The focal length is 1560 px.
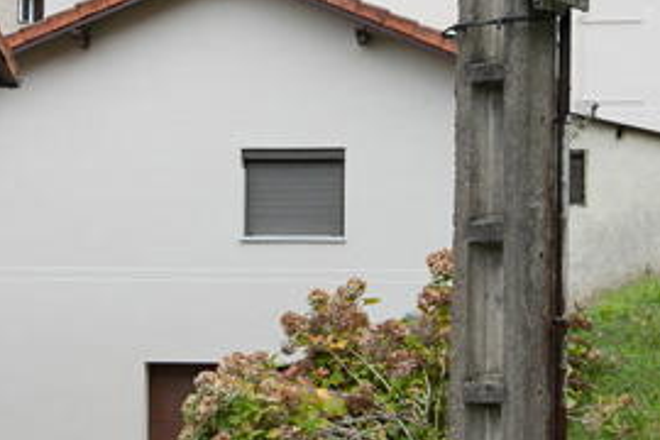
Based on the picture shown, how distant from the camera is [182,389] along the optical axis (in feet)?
61.3

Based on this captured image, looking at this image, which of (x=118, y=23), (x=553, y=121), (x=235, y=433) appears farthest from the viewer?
(x=118, y=23)

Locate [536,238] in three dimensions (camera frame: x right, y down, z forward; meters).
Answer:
(0.70, 0.06, 5.30)

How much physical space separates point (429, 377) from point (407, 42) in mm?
8247

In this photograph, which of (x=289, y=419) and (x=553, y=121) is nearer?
(x=553, y=121)

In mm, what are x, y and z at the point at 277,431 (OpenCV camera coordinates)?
(-294, 1202, 8997)

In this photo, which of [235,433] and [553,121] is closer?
[553,121]

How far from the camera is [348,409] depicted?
9875 millimetres

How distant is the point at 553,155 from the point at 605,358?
7.25m

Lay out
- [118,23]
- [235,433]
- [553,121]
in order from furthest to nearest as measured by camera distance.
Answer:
[118,23] > [235,433] > [553,121]

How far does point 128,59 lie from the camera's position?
18931 mm

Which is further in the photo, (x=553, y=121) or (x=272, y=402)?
(x=272, y=402)

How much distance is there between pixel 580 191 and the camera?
2003 cm

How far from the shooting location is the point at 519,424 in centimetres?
528

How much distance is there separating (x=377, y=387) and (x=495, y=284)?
5018 millimetres

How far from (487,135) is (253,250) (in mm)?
13236

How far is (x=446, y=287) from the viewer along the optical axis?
459 inches

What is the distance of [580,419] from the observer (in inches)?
384

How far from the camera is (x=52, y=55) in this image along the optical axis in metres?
19.1

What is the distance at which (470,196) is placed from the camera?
5396 mm

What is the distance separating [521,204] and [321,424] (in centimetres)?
416

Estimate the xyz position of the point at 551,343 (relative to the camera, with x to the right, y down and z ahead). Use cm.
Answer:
(76, 43, 537)

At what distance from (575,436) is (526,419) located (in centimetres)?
420
